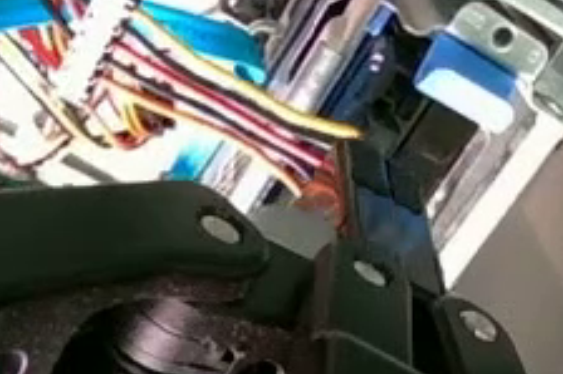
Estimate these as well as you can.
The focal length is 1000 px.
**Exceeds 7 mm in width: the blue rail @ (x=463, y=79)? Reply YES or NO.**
YES

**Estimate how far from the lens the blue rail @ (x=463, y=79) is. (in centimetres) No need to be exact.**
approximately 16 cm

